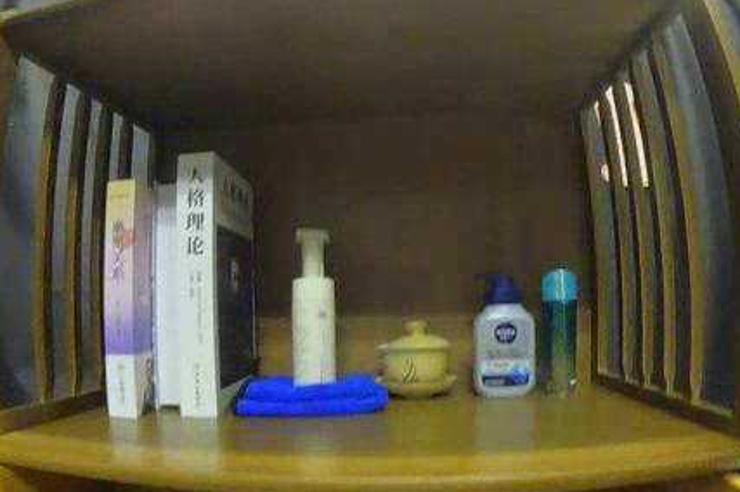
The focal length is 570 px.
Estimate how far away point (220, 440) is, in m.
0.395
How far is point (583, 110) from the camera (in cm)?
58.2
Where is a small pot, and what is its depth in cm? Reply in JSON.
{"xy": [415, 354], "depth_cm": 54.4}
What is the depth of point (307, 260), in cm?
56.4
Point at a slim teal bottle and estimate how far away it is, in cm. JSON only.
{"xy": [562, 293], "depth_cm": 52.4}
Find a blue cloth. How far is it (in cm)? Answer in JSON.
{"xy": [338, 397], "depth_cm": 49.2}
